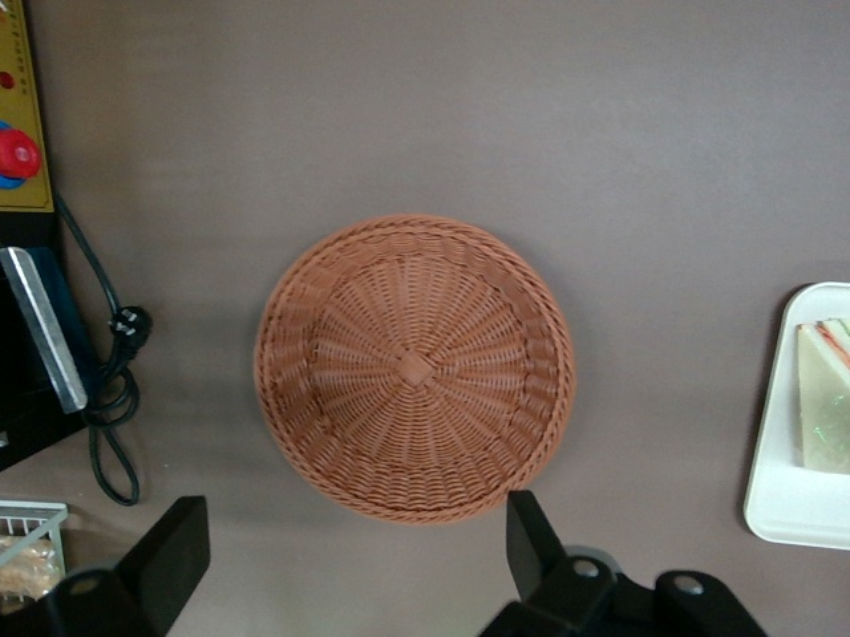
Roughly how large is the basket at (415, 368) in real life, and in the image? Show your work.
Real size ≈ 29.2 cm
Edges: (301, 257), (527, 482)
Apparent size = √((527 - 301)² + (482 - 257)²) = 319 px
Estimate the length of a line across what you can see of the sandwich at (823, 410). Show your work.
Real size ≈ 15.0 cm
Edges: (823, 321), (823, 470)
Apparent size = 470 - 321 = 149 px
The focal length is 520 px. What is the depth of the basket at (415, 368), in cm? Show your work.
Depth = focal length · real size / apparent size = 520 · 29.2 / 319 = 47.6 cm
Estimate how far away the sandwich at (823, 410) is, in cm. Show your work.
Depth = focal length · real size / apparent size = 520 · 15.0 / 149 = 52.3 cm
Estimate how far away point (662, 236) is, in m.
0.478
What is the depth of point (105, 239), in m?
0.527
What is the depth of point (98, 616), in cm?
9.1
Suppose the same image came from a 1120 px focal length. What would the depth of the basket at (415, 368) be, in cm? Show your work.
Depth = focal length · real size / apparent size = 1120 · 29.2 / 319 = 102.5 cm
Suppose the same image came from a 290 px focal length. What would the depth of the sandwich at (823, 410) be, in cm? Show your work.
Depth = focal length · real size / apparent size = 290 · 15.0 / 149 = 29.2 cm
